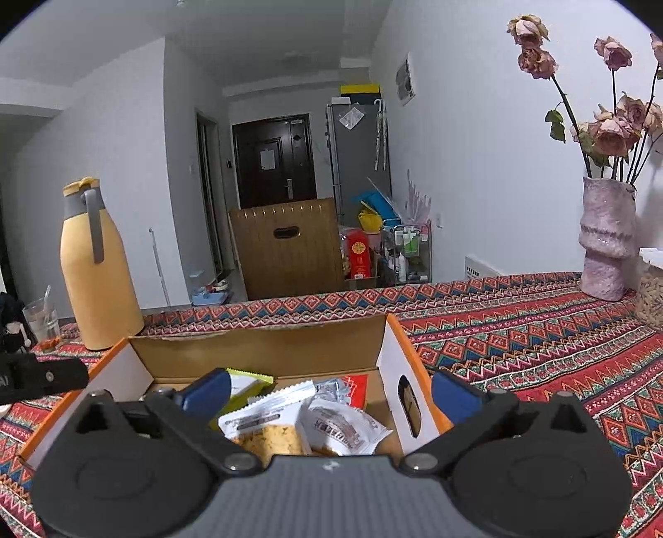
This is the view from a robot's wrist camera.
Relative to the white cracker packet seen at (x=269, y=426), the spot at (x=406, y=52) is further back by 146 centimeters.
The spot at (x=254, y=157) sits 425 centimeters from the camera.
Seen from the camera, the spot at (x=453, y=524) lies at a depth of 4 centimeters.
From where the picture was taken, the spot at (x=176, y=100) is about 224 centimeters away.
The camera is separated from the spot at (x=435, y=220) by 180 centimeters.
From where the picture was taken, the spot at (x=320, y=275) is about 114 centimeters away.
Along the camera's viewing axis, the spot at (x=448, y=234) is 163 centimeters out.
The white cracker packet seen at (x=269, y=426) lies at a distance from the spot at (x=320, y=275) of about 101 centimeters.
